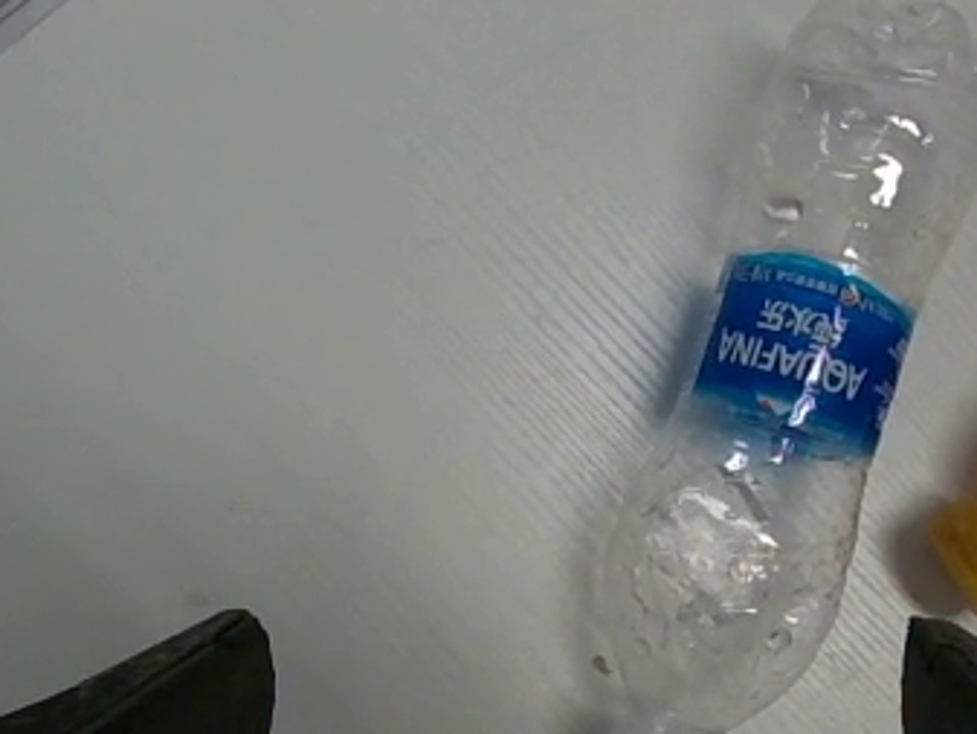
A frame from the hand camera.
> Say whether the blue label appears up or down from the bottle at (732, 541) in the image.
Up
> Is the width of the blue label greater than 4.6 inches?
No
